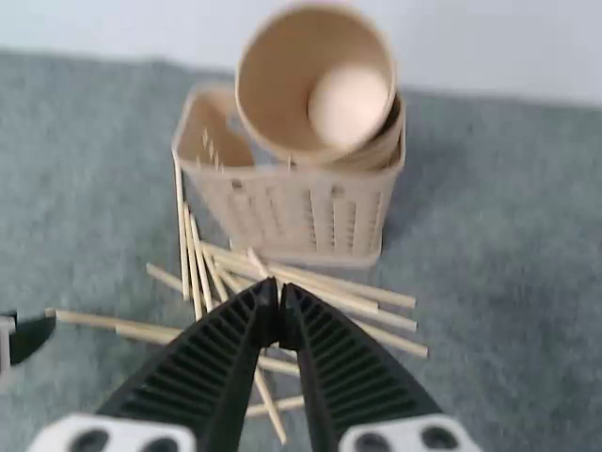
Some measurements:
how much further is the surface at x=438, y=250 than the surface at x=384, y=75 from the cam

Looks like 154 millimetres.

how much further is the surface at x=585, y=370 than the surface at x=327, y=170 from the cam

Looks like 79 millimetres.

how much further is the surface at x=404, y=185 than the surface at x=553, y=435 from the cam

Looks like 108 millimetres.

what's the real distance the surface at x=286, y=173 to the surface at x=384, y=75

Approximately 80 millimetres.

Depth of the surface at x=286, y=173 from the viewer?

The surface at x=286, y=173 sits about 263 millimetres away.

